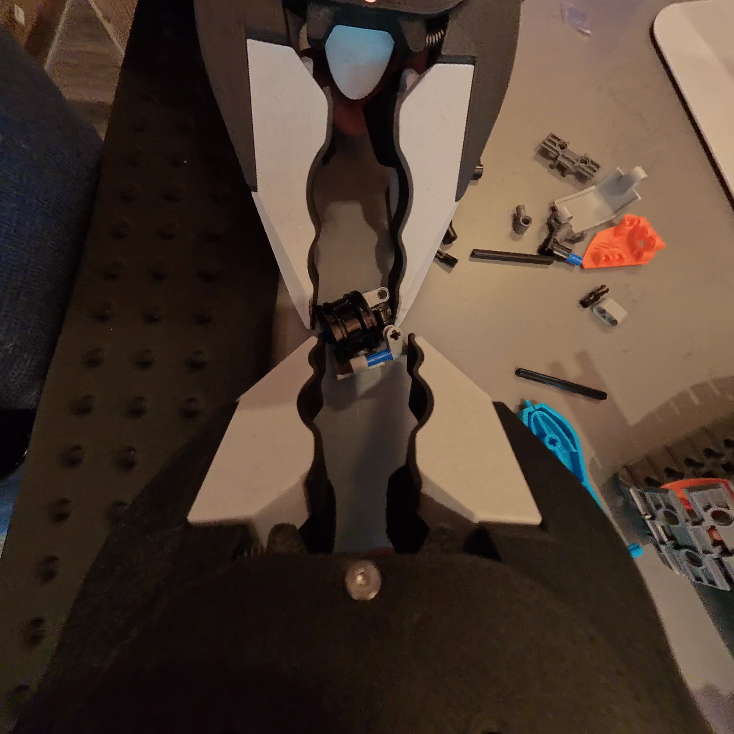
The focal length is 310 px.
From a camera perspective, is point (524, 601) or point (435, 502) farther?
point (435, 502)

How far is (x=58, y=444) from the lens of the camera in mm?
131

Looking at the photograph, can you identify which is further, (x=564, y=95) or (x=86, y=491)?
(x=564, y=95)

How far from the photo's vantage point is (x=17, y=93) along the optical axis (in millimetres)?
125

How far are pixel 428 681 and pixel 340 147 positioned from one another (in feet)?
0.774

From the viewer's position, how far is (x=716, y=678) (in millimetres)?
139

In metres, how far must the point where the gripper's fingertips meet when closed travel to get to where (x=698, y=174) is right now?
0.241

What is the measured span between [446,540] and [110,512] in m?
0.140

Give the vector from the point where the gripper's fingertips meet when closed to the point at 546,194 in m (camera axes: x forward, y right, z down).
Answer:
(0.038, 0.111, -0.092)

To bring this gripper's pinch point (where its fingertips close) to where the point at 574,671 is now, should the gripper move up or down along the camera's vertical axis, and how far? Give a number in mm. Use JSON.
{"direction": "down", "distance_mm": 55}

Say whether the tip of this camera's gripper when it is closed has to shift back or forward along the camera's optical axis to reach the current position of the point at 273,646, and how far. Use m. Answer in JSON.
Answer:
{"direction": "back", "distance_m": 0.110}

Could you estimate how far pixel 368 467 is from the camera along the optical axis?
15.4 centimetres

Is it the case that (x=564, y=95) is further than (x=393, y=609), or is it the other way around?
(x=564, y=95)

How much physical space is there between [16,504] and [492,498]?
0.183 m

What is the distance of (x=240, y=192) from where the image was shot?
0.160m

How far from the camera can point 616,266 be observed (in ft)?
0.594

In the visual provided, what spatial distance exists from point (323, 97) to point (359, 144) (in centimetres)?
10.5

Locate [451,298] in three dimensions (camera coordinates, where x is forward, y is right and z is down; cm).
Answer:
(17.5, 4.8, -3.9)

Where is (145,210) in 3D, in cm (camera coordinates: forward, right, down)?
(15.6, -11.2, -7.9)

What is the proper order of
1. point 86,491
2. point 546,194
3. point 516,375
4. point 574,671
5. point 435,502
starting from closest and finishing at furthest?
1. point 574,671
2. point 435,502
3. point 86,491
4. point 516,375
5. point 546,194

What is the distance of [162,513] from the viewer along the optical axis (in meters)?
0.062

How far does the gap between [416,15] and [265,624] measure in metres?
0.153

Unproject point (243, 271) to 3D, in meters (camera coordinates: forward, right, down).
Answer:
(0.151, -0.060, -0.047)

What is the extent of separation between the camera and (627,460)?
15.8 cm

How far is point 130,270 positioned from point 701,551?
0.882ft

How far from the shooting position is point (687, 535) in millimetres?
120

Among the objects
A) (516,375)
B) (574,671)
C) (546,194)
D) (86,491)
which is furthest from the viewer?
(546,194)
